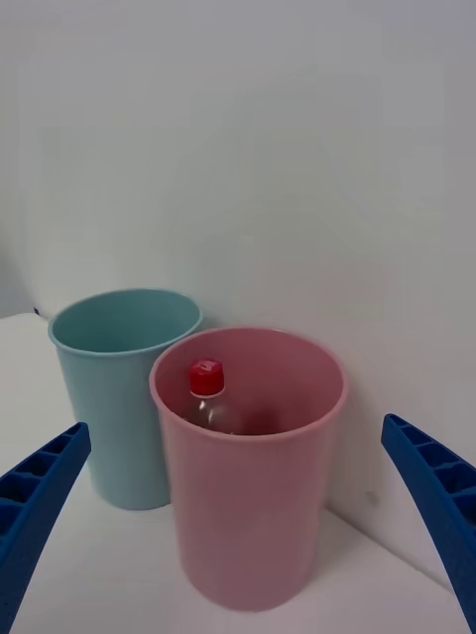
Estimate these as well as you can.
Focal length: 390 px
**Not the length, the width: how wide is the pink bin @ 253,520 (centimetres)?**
13.5 cm

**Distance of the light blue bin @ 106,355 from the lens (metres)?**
0.358 m

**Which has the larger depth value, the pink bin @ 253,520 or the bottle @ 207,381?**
the bottle

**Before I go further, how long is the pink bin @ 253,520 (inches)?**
10.3 in

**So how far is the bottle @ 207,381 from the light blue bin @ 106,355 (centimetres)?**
9.6 cm

